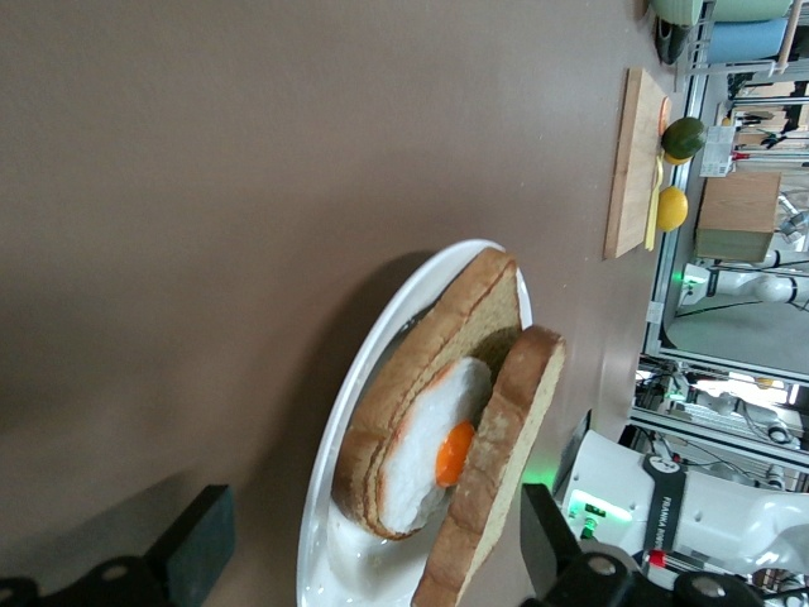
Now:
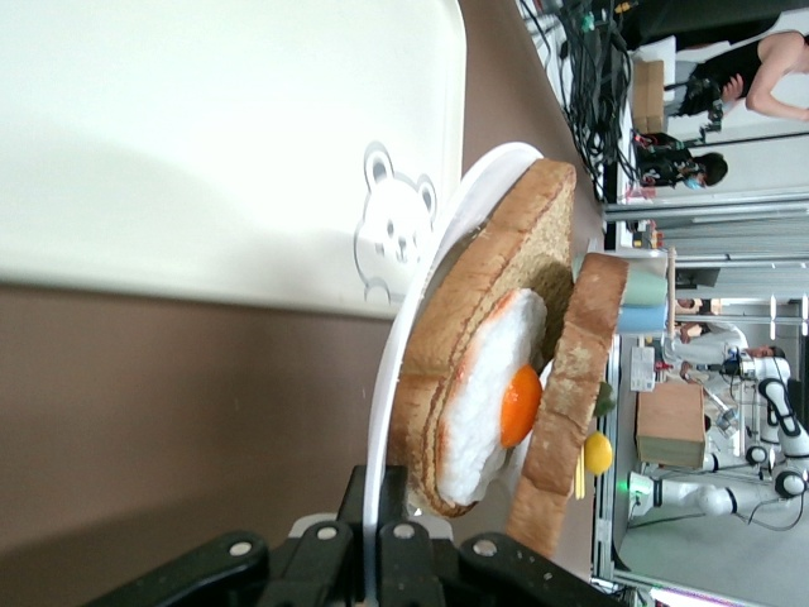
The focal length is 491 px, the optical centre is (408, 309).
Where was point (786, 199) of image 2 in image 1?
out of view
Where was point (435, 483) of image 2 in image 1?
moved
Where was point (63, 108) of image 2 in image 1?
out of view
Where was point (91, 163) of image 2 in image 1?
out of view
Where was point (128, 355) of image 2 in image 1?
out of view
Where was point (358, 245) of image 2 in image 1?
out of view
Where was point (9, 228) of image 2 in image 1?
out of view
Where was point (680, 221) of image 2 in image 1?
out of view
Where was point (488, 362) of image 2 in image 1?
moved
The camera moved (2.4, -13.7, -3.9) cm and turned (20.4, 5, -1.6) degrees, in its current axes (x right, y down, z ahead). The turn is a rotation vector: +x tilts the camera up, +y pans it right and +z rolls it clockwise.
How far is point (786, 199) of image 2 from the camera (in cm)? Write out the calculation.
Match in image 1: out of view, so can't triangulate
Depth by eye ~ 109.1 cm
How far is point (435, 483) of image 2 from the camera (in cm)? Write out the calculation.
Match in image 1: it moved, so can't triangulate
Depth by eye ~ 17.1 cm
